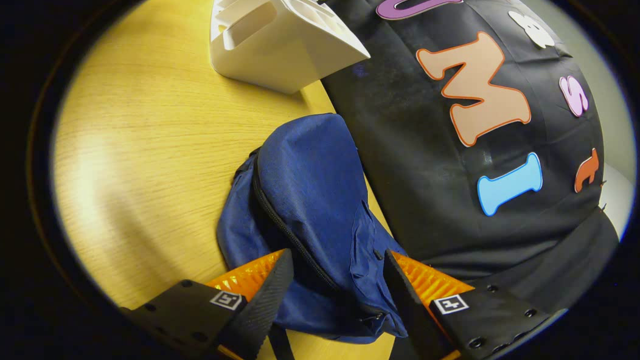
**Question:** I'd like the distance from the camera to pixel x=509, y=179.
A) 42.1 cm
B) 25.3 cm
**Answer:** A) 42.1 cm

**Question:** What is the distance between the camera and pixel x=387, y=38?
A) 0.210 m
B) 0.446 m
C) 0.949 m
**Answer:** B) 0.446 m

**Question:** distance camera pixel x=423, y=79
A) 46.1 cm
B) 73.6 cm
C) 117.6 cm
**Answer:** A) 46.1 cm

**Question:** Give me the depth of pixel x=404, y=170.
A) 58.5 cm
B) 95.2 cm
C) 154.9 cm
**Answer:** A) 58.5 cm

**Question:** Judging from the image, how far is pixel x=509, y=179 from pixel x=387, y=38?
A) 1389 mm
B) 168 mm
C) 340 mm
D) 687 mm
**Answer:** D) 687 mm

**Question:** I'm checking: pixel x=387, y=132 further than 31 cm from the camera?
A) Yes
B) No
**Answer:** A) Yes

